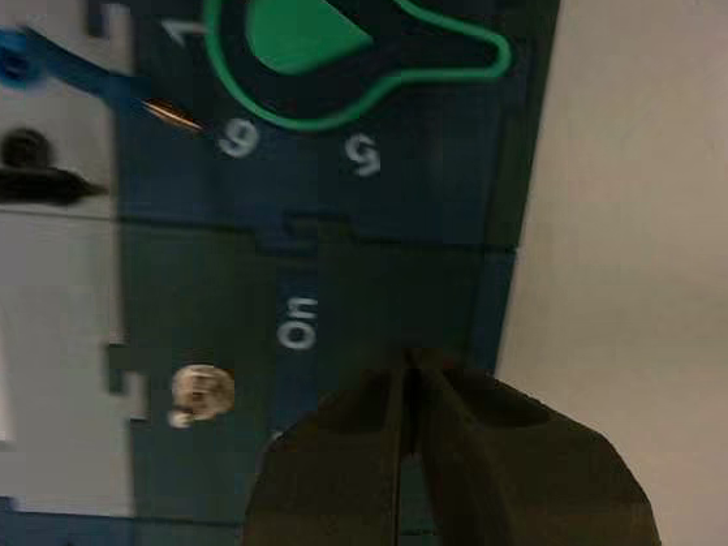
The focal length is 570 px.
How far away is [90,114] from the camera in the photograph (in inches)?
5.66

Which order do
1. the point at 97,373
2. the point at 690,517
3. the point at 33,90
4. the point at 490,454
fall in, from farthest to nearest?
the point at 690,517 > the point at 97,373 > the point at 33,90 > the point at 490,454

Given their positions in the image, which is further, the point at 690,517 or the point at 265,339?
the point at 690,517

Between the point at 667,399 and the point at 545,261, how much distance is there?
99 millimetres

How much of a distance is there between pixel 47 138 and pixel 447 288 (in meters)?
0.114

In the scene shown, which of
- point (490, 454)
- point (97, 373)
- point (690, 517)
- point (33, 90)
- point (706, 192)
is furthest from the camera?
point (690, 517)

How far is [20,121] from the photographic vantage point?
0.145 m

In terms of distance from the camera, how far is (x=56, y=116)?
14.4 cm

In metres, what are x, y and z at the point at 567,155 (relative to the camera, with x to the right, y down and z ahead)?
(0.087, -0.050, 0.239)

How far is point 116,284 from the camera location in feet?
0.522

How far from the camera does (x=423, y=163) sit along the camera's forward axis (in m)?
0.150

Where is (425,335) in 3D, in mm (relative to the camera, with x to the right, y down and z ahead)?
(18, 18, 166)

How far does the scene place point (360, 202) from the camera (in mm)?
153

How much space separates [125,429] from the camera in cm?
17.4

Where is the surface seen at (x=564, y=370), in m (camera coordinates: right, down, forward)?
(0.097, 0.047, 0.272)

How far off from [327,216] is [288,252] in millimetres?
15

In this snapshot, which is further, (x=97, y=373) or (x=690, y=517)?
(x=690, y=517)

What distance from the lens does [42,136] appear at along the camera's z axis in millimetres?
146

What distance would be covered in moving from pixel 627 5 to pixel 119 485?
0.835 ft

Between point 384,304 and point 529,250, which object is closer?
point 384,304

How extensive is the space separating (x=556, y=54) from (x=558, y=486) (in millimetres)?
200

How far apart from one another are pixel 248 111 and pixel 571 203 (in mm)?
158

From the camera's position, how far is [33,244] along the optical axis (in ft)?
0.508
